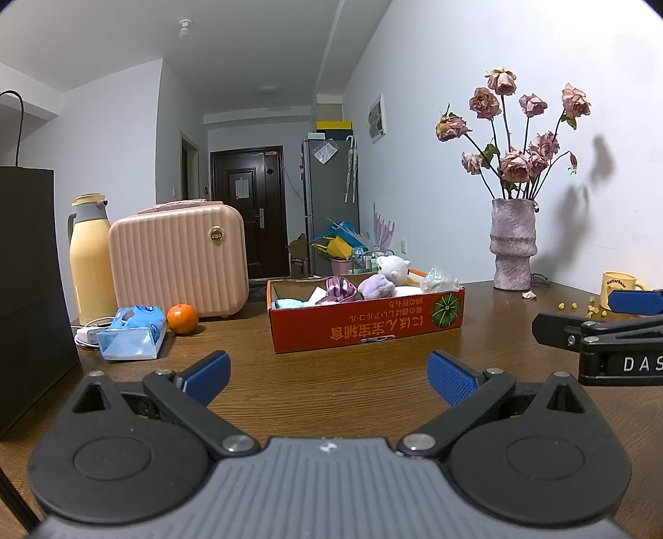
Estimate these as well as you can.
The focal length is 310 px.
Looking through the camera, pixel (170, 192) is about 2.90 m away.
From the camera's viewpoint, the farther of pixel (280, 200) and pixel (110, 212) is pixel (280, 200).
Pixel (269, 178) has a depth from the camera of 4.75 m.
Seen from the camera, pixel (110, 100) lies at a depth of 2.16 m.
